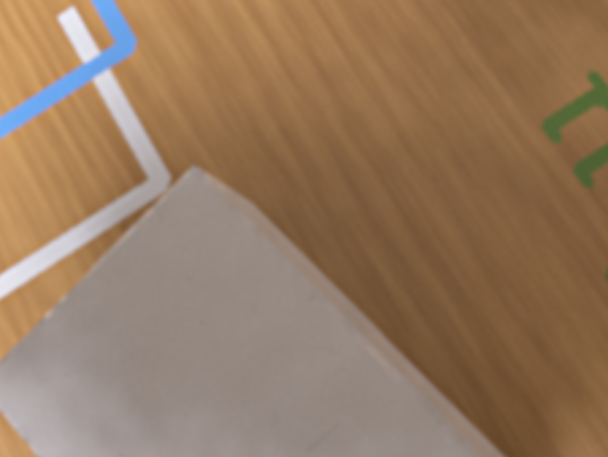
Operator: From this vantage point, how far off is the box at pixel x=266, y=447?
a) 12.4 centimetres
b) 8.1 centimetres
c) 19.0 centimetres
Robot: a
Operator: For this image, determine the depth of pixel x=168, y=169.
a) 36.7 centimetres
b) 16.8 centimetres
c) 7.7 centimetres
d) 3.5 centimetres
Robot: b
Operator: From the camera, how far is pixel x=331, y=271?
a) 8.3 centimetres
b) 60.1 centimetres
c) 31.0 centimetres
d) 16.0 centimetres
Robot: d
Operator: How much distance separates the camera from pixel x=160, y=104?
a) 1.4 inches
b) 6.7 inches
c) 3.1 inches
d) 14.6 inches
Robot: b
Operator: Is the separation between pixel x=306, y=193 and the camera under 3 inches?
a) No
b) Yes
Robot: a
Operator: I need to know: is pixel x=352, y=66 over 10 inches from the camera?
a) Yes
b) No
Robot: b
